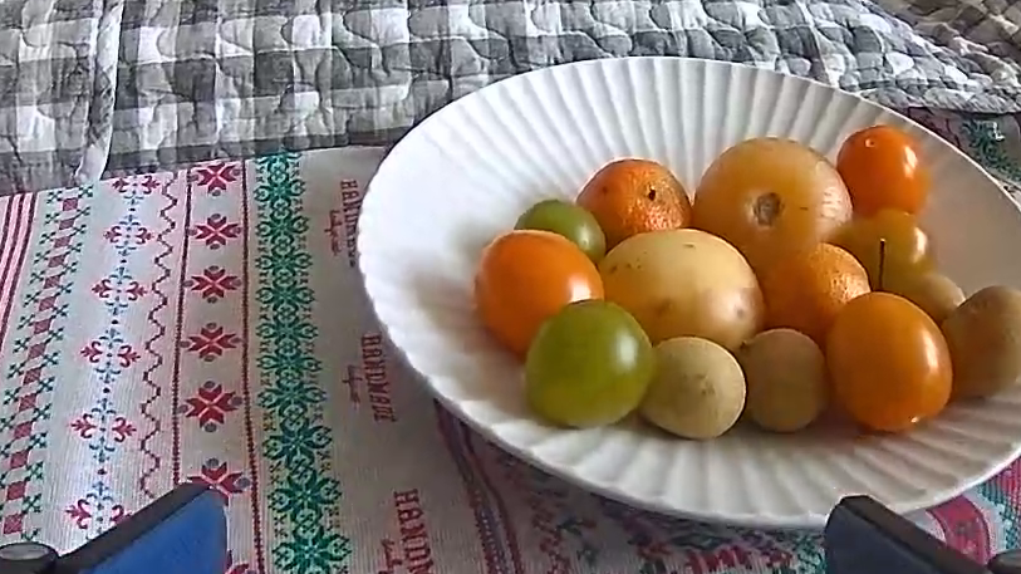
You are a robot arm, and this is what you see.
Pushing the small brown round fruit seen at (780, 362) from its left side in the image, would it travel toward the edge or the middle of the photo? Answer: The edge.
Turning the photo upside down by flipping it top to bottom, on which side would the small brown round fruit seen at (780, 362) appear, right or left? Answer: Right.
